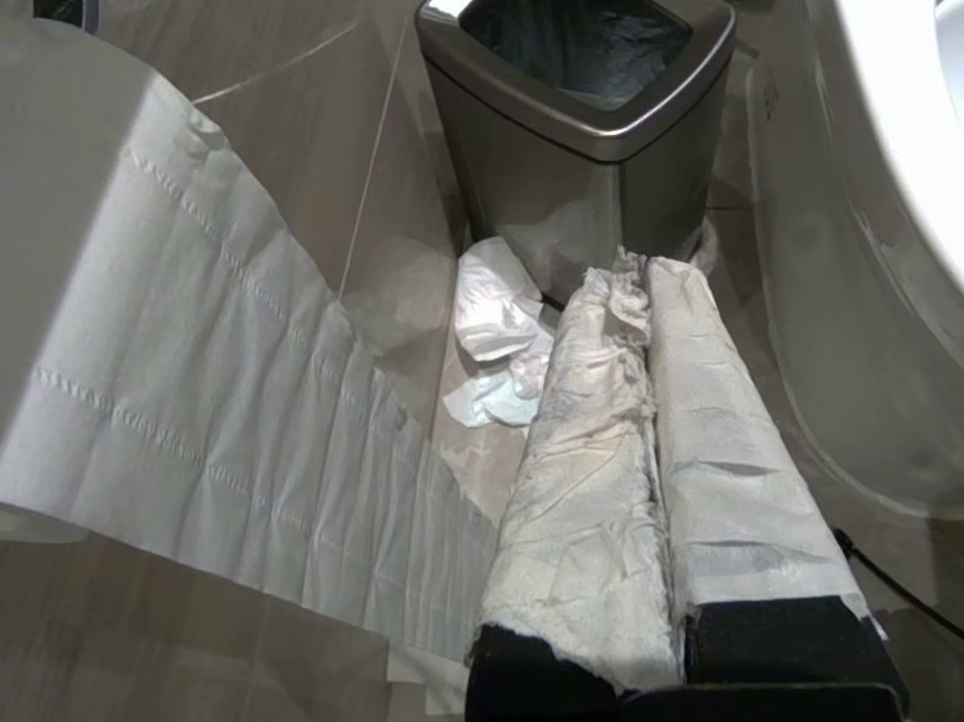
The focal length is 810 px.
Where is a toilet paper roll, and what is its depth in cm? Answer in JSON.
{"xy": [69, 356], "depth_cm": 16.0}
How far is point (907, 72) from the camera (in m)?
0.424
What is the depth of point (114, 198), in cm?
17.3
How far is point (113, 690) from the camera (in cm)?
31.6
